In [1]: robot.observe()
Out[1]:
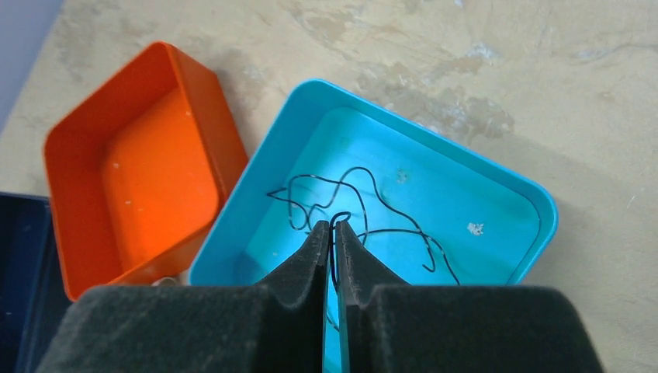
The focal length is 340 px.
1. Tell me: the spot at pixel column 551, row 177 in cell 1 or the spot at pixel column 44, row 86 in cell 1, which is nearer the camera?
the spot at pixel column 551, row 177 in cell 1
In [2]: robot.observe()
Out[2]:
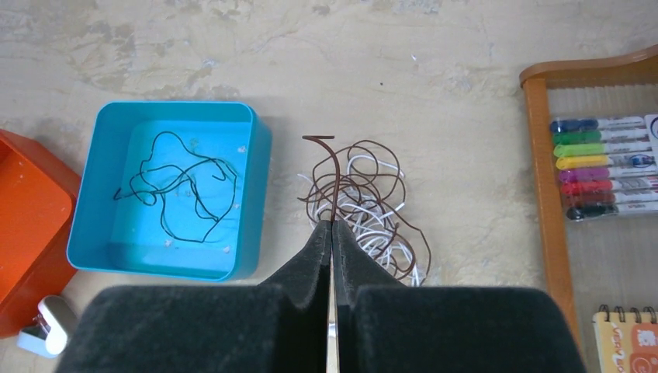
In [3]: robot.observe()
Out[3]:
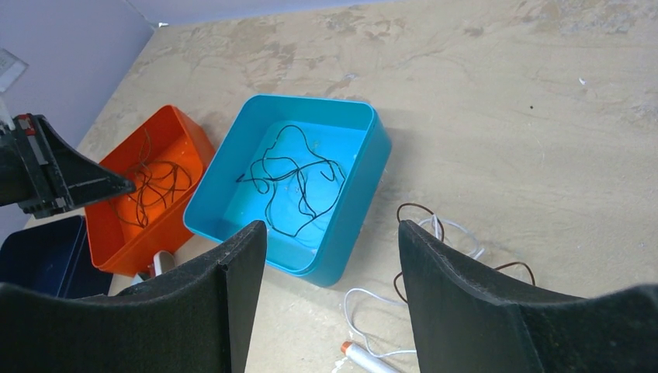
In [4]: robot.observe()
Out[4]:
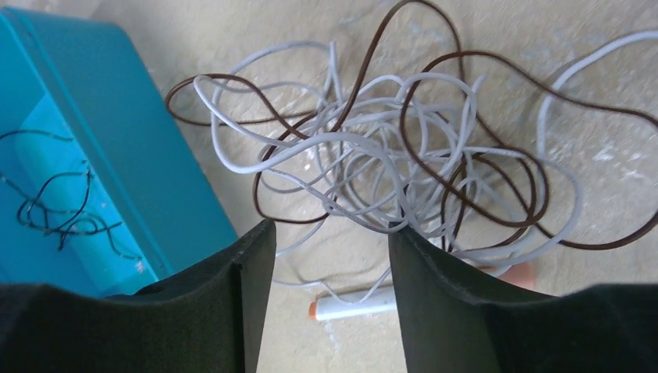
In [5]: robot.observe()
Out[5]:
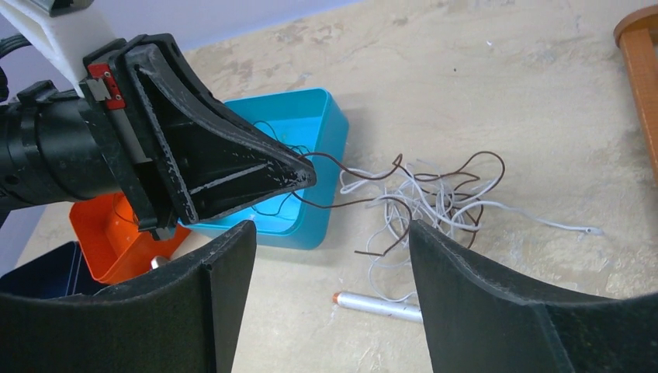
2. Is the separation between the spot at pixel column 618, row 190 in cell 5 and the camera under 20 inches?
yes
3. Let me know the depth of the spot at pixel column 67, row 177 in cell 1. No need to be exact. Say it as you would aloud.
fourteen inches
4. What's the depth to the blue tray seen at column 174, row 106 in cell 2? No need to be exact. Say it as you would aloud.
fifteen inches
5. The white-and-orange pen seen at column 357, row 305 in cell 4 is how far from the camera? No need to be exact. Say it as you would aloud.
seven inches
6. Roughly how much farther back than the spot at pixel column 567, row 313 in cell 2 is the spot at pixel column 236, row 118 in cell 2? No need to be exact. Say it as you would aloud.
three inches
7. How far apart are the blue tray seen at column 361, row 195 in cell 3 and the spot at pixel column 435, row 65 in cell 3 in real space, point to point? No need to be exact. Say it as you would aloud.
eight inches
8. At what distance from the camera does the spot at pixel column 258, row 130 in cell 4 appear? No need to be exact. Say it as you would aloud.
eight inches
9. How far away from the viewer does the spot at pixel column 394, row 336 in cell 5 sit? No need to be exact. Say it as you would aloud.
twelve inches
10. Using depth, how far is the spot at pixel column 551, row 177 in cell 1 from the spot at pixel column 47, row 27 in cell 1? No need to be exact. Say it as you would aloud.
twenty-seven inches
